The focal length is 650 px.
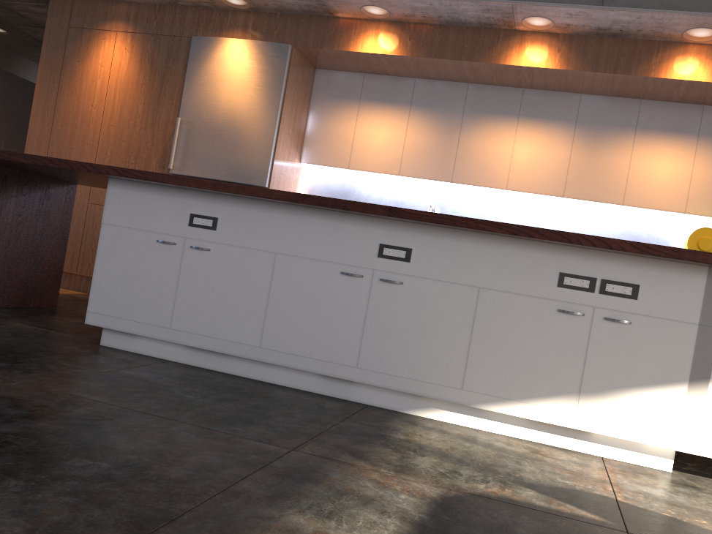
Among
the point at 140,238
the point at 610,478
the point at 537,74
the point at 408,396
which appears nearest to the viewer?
the point at 610,478

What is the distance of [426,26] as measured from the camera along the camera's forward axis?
209 inches

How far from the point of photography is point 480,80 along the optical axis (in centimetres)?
561

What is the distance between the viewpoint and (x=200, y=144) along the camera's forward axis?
5767 millimetres

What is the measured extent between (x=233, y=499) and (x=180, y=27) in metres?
5.22

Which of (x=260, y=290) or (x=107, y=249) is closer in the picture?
(x=260, y=290)

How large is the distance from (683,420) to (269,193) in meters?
2.14

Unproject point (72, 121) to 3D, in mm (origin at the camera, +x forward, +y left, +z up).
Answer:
(6233, 2645, 1357)

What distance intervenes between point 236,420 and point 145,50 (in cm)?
461

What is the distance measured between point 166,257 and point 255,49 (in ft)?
9.37

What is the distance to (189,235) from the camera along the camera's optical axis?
3429 mm

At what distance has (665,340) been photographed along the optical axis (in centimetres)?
274

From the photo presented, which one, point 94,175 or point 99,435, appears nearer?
point 99,435

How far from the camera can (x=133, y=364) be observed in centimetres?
323

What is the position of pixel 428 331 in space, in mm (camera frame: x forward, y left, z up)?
(3042, -343, -302)

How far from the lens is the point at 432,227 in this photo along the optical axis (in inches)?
120

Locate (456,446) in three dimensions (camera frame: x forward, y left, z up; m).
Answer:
(2.62, -0.41, -0.73)

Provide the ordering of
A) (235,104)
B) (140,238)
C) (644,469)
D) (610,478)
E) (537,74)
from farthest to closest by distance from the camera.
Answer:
1. (235,104)
2. (537,74)
3. (140,238)
4. (644,469)
5. (610,478)

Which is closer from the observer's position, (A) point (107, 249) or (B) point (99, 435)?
(B) point (99, 435)

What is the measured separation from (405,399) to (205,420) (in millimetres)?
1055

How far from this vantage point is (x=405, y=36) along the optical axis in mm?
5348

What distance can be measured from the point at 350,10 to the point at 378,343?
332cm

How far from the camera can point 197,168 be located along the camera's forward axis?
5763 mm
